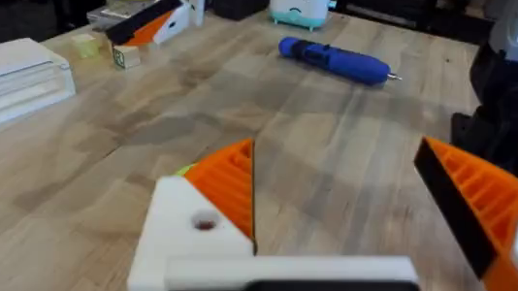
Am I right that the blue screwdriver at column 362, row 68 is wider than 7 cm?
no
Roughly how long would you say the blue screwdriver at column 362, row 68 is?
approximately 23.3 cm
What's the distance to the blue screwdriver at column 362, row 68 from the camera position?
approximately 60.2 cm
